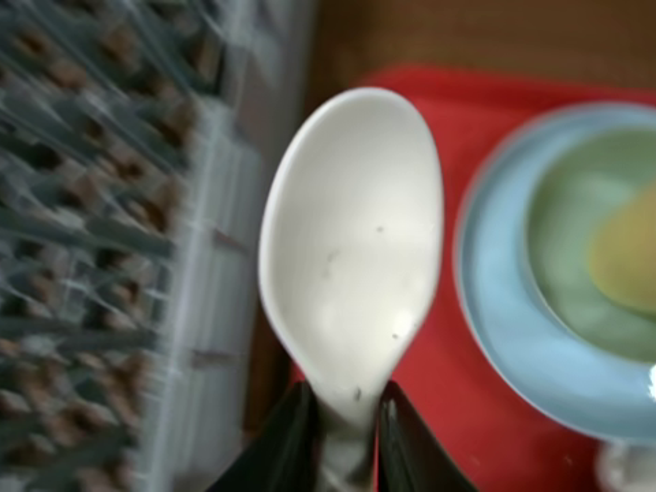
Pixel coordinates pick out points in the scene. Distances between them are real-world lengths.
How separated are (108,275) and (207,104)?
13.4 centimetres

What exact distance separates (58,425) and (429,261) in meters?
0.262

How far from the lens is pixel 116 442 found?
254 mm

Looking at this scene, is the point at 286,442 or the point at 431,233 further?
the point at 431,233

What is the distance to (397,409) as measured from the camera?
0.078m

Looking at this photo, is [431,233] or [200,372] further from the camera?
[200,372]

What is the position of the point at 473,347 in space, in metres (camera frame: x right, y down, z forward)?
(0.084, 0.059, 0.252)

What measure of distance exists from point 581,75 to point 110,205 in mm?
306

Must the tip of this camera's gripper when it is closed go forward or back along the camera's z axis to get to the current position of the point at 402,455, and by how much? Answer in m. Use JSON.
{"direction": "back", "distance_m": 0.029}

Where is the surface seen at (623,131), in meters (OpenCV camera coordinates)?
(0.151, -0.058, 0.217)

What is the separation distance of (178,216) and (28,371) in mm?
127

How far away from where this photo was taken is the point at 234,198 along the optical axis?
20.4cm

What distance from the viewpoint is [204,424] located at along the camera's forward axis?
0.193 metres

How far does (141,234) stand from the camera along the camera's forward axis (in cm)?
27.1

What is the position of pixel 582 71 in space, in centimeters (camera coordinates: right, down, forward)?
(16.6, -11.3, 27.8)

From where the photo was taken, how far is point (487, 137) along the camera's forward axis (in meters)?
0.274

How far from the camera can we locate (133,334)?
25.2 centimetres

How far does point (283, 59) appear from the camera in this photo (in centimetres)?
24.8

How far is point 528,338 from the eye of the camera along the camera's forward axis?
245 millimetres

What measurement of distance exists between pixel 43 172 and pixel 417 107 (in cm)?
22.9

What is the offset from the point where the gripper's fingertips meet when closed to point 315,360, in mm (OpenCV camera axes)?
(-7, -11, -5)

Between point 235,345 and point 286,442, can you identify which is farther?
point 235,345

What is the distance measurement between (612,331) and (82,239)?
300 millimetres

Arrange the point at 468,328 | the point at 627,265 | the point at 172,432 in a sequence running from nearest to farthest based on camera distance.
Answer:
the point at 172,432
the point at 627,265
the point at 468,328

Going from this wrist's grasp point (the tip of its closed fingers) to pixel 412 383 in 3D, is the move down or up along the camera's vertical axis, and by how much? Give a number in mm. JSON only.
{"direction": "down", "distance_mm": 45}

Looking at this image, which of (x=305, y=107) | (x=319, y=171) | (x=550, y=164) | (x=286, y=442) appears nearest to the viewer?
(x=286, y=442)

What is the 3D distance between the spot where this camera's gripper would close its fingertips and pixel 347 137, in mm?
60
